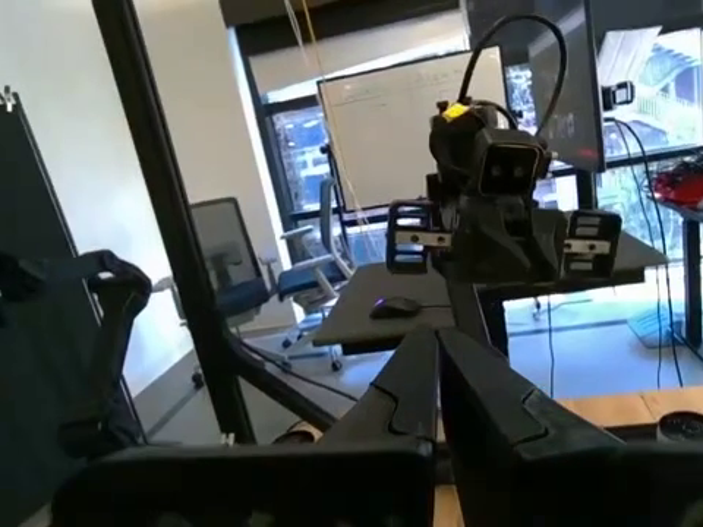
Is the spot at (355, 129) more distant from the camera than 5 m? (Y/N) N
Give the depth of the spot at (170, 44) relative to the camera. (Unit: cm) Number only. 344.0
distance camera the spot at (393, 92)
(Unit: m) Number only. 3.277
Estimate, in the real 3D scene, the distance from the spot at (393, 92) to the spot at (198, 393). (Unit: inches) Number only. 94.8
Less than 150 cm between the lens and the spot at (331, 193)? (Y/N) N
